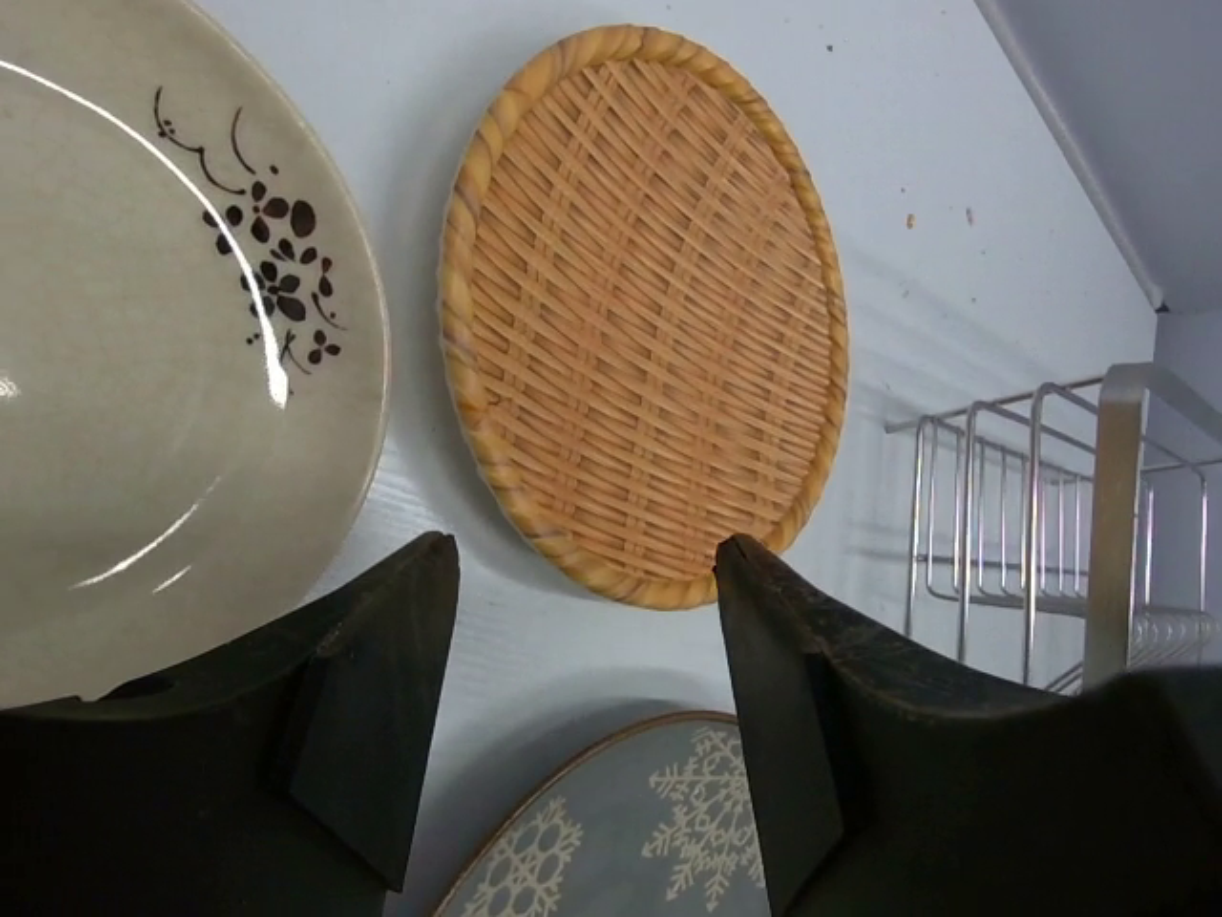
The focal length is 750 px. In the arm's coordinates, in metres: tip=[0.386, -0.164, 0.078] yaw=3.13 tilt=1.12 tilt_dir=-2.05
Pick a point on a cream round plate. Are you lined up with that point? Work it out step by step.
Cream round plate: pixel (193, 421)
Spot straight below the gripper: (431, 540)
Gap right in the image ≈ -0.057 m
Gap up in the image ≈ 0.027 m
Image right, in the arm's axes = (cos(yaw), sin(yaw)) = (cos(3.13), sin(3.13)) = (-1.000, 0.012)
Image up, in the arm's axes = (-sin(yaw), cos(yaw)) = (-0.012, -1.000)
Move = gap right × image right + gap up × image up = -0.057 × (-1.000, 0.012) + 0.027 × (-0.012, -1.000) = (0.057, -0.028) m
Goal = tip + move = (0.386, -0.164) + (0.057, -0.028) = (0.443, -0.192) m
Length of the move = √(0.057² + (-0.028)²) = 0.064 m
Lined up (within 0.02 m)? 0.064 ≥ 0.02, so no
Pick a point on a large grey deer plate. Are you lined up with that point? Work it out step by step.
Large grey deer plate: pixel (642, 826)
Spot straight below the gripper: (431, 540)
Gap right in the image ≈ 0.073 m
Gap up in the image ≈ -0.094 m
Image right, in the arm's axes = (cos(yaw), sin(yaw)) = (cos(3.13), sin(3.13)) = (-1.000, 0.012)
Image up, in the arm's axes = (-sin(yaw), cos(yaw)) = (-0.012, -1.000)
Move = gap right × image right + gap up × image up = 0.073 × (-1.000, 0.012) + (-0.094) × (-0.012, -1.000) = (-0.072, 0.095) m
Goal = tip + move = (0.386, -0.164) + (-0.072, 0.095) = (0.314, -0.069) m
Length of the move = √((-0.072)² + 0.095²) = 0.119 m
Lined up (within 0.02 m)? 0.119 ≥ 0.02, so no
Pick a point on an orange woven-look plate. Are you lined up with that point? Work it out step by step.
Orange woven-look plate: pixel (642, 291)
Spot straight below the gripper: (431, 540)
Gap right in the image ≈ 0.067 m
Gap up in the image ≈ 0.077 m
Image right, in the arm's axes = (cos(yaw), sin(yaw)) = (cos(3.13), sin(3.13)) = (-1.000, 0.012)
Image up, in the arm's axes = (-sin(yaw), cos(yaw)) = (-0.012, -1.000)
Move = gap right × image right + gap up × image up = 0.067 × (-1.000, 0.012) + 0.077 × (-0.012, -1.000) = (-0.068, -0.076) m
Goal = tip + move = (0.386, -0.164) + (-0.068, -0.076) = (0.318, -0.240) m
Length of the move = √((-0.068)² + (-0.076)²) = 0.102 m
Lined up (within 0.02 m)? 0.102 ≥ 0.02, so no
